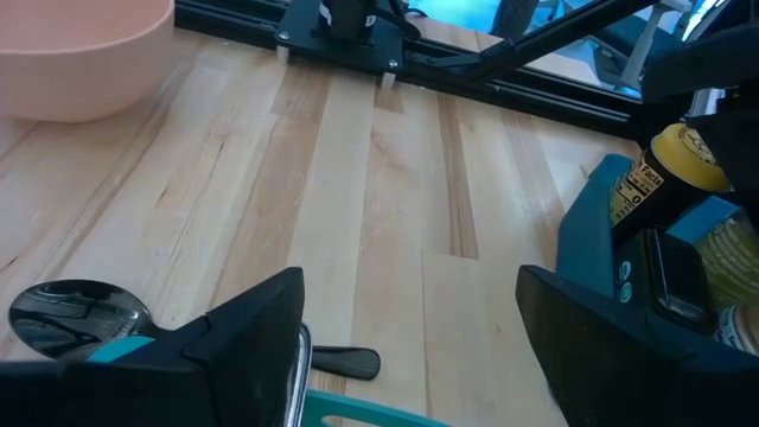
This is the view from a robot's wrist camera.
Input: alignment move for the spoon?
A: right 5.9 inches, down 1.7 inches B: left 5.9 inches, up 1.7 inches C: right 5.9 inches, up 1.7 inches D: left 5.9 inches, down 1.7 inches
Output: D
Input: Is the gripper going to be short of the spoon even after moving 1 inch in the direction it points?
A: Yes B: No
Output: A
